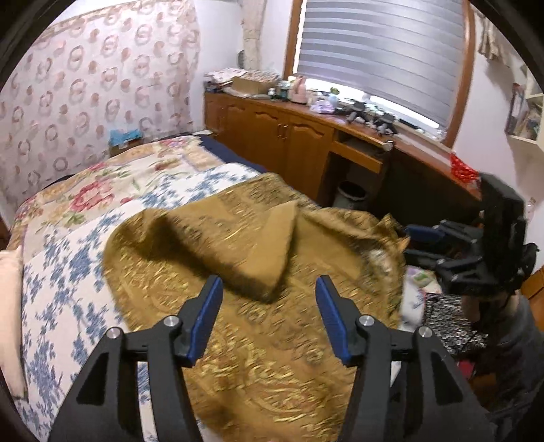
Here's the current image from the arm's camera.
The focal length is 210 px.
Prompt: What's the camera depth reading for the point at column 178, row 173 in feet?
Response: The point at column 178, row 173 sits about 3.1 ft away.

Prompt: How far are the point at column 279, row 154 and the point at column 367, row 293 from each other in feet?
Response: 4.6 ft or so.

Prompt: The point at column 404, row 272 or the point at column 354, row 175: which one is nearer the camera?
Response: The point at column 404, row 272.

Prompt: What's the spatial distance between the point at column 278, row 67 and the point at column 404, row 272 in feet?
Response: They're about 6.6 ft apart.

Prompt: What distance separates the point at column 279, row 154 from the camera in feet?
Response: It's roughly 4.9 ft from the lens.

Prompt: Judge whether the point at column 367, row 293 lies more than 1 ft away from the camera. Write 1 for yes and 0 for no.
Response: 0

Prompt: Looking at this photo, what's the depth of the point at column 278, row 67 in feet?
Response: About 5.0 ft.

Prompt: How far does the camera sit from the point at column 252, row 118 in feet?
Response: About 5.0 ft from the camera.

